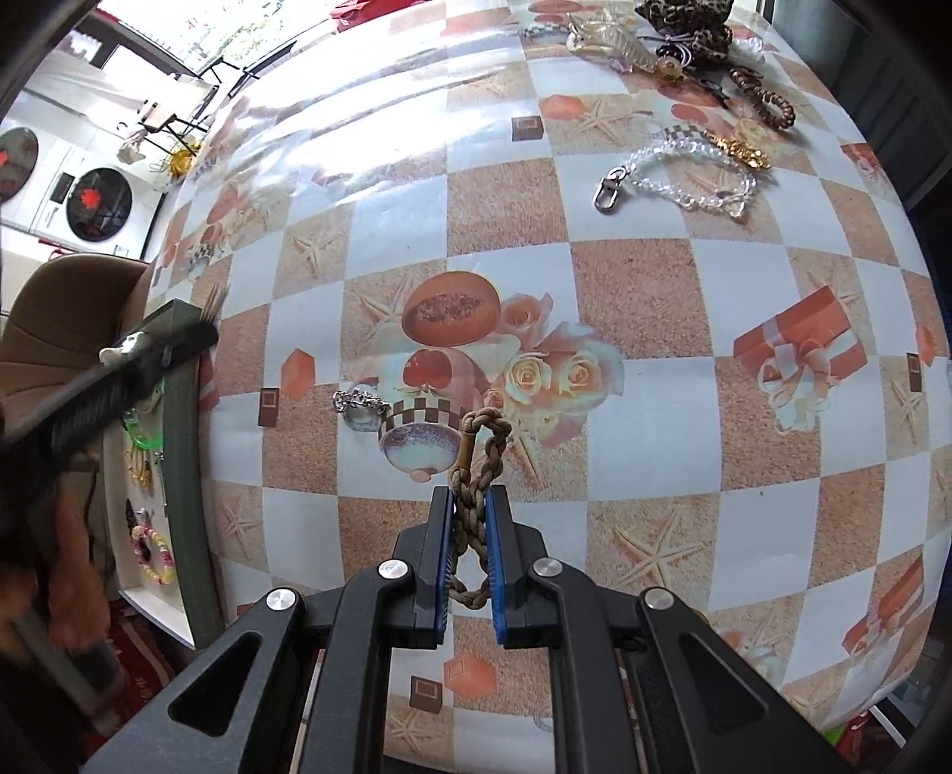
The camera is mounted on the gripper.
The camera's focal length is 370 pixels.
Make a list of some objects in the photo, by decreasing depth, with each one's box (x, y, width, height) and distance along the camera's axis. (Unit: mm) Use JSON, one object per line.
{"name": "silver chain bracelet", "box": [333, 388, 58, 44], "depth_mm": 196}
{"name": "green jewelry box", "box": [102, 299, 123, 349], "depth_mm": 191}
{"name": "silver chain bracelet", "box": [593, 138, 163, 82], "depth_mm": 144}

